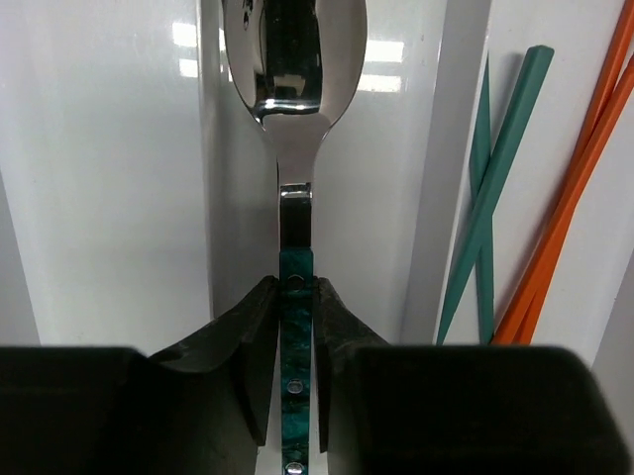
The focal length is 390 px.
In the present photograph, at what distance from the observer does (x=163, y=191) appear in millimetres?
145

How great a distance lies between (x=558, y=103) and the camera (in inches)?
5.71

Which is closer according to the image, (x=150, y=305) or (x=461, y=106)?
(x=461, y=106)

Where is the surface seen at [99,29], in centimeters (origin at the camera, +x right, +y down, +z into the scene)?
(-6.8, -6.9, 12.4)

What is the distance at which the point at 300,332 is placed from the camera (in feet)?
0.449

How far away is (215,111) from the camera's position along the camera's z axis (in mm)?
136

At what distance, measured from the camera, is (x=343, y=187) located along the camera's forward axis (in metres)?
0.150

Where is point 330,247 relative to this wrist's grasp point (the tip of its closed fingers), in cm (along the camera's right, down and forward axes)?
(1.4, -1.4, 0.8)

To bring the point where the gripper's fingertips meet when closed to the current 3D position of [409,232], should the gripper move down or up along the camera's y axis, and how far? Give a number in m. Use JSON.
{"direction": "up", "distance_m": 0.021}

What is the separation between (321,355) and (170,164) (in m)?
0.097

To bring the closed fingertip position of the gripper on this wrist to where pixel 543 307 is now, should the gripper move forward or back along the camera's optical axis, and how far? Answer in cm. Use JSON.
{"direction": "forward", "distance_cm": 2.8}

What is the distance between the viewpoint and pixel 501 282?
17.1 cm

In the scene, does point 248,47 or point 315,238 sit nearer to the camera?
point 248,47

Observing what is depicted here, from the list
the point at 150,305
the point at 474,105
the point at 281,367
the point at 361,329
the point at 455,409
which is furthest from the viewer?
the point at 150,305

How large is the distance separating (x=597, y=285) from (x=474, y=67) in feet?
0.409

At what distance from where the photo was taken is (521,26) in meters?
0.134

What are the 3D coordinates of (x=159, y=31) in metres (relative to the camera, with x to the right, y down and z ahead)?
(-0.049, -0.069, 0.126)

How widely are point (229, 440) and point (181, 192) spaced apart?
0.100 m

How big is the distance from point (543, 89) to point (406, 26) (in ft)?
0.189

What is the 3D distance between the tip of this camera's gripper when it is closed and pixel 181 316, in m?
0.053

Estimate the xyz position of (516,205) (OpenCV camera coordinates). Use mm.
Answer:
(85, -15, 159)

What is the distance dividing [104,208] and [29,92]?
4.4 centimetres

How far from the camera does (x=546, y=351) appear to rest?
35 millimetres

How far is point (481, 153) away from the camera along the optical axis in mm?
147

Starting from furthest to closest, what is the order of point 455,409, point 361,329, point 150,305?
point 150,305, point 361,329, point 455,409

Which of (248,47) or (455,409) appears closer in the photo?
(455,409)

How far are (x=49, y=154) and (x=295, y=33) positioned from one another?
3.83 inches
